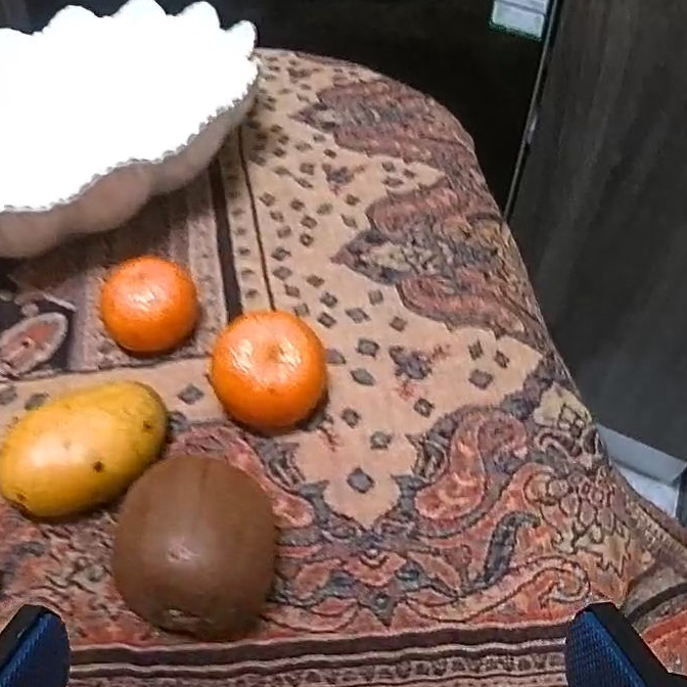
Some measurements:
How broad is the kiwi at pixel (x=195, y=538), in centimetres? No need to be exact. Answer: 5
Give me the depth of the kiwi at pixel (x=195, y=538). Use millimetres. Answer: 193
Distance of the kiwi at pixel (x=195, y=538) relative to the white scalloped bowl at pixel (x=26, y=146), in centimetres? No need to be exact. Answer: 35
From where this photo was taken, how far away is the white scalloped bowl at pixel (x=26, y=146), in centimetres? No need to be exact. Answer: 39
